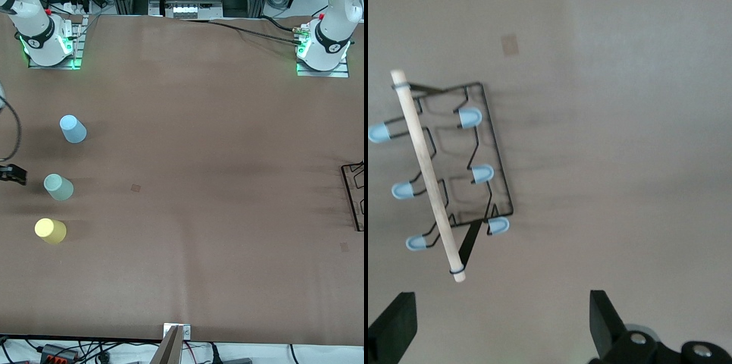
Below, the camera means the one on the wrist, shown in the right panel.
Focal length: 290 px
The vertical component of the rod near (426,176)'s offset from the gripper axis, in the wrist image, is 2.3in up.
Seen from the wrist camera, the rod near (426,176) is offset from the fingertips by 3.6in to the left.
